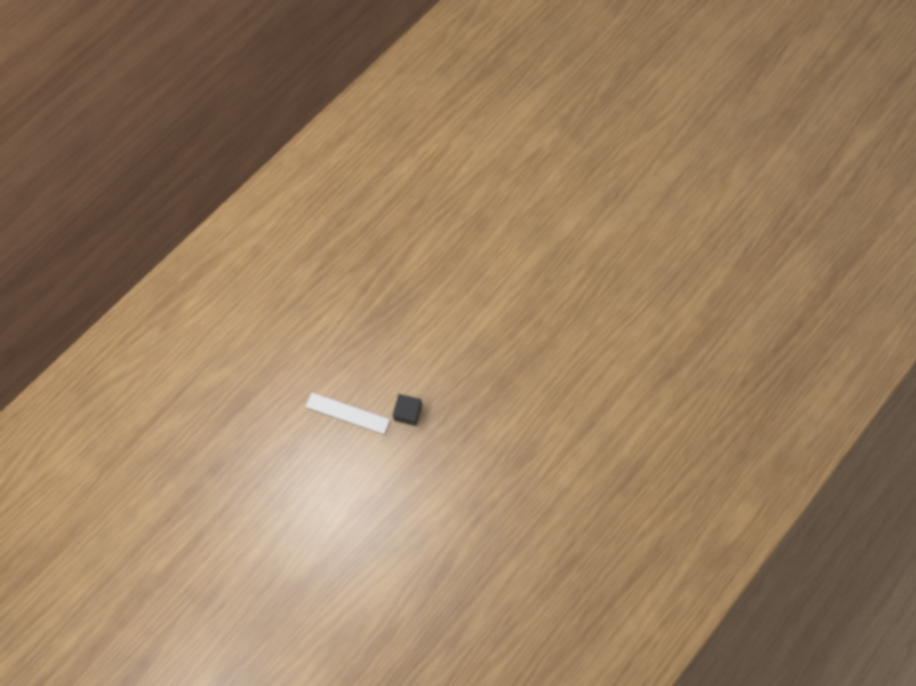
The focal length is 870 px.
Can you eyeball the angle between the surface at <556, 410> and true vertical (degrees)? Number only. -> 90
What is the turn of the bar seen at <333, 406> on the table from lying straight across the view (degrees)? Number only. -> 20
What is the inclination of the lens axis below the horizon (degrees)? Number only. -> 70
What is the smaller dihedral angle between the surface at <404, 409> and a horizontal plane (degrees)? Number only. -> 1
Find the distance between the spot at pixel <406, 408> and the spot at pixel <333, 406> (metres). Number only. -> 0.08
